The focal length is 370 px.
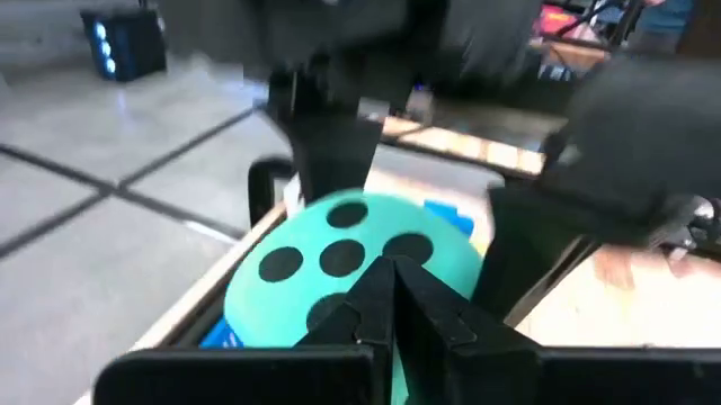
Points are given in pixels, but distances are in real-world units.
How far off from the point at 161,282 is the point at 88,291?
23.8cm

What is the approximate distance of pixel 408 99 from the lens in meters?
0.114

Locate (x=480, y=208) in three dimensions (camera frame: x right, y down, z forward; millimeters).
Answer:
(142, 4, 440)

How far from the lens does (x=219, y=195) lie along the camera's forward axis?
71.46 inches

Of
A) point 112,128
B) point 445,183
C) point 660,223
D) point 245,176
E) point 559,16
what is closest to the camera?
point 660,223

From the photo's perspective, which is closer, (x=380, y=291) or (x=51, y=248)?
(x=380, y=291)

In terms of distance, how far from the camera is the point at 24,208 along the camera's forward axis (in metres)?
1.592

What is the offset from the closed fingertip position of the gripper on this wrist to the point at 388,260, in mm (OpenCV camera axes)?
(-3, -4, -10)

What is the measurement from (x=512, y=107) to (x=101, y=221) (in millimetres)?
1899

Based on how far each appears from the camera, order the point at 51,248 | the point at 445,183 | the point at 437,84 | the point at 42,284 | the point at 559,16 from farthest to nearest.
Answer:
1. the point at 559,16
2. the point at 51,248
3. the point at 42,284
4. the point at 445,183
5. the point at 437,84

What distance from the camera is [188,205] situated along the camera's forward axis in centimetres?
172.6

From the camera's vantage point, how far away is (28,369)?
3.465 ft

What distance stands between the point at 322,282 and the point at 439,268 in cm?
3.6

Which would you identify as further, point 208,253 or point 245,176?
point 245,176

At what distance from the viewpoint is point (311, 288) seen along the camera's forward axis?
0.114 meters

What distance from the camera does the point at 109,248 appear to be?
1.462 meters

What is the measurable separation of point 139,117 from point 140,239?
1261 millimetres

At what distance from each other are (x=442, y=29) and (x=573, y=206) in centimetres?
5.1

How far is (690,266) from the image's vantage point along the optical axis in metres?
0.415

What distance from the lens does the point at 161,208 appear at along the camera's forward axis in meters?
1.683

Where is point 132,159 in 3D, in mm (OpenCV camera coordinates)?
(-1263, -256, 1984)

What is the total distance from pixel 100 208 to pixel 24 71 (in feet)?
7.010

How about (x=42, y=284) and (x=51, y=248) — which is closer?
(x=42, y=284)

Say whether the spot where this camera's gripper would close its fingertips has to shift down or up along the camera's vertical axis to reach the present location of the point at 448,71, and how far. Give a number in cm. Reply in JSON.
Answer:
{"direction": "up", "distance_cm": 5.5}

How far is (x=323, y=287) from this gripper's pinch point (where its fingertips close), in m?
0.023

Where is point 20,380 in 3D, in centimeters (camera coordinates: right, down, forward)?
(-97.3, 49.9, 103.2)

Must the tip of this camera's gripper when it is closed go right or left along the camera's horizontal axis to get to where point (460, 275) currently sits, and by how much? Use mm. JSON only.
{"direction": "right", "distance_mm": 19}
